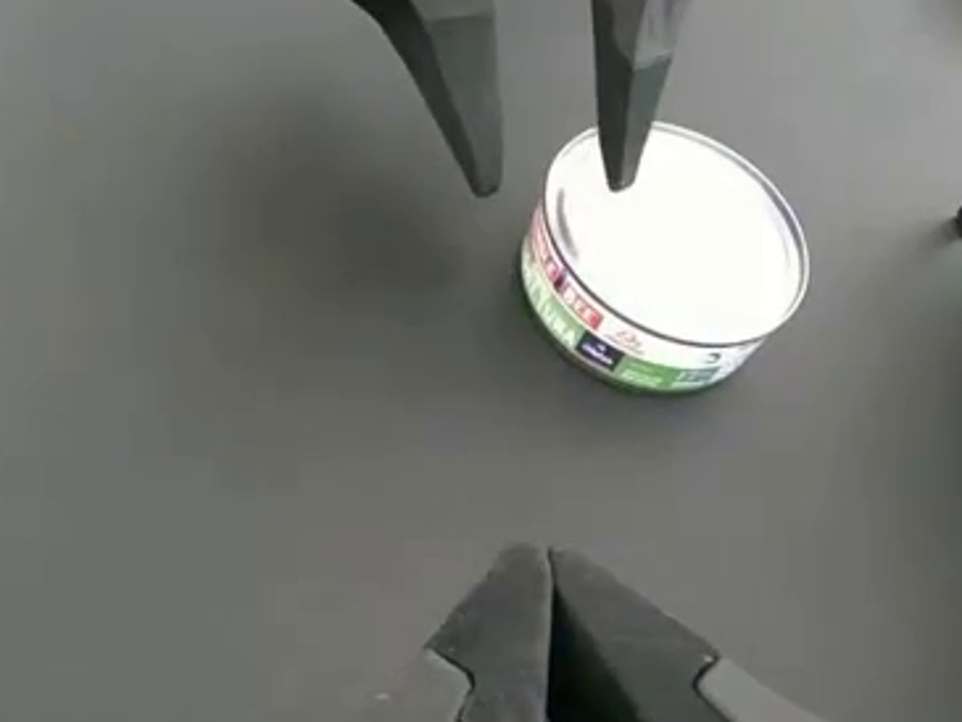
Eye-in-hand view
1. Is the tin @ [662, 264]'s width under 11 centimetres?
yes
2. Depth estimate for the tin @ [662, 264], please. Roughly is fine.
24 centimetres from the camera.
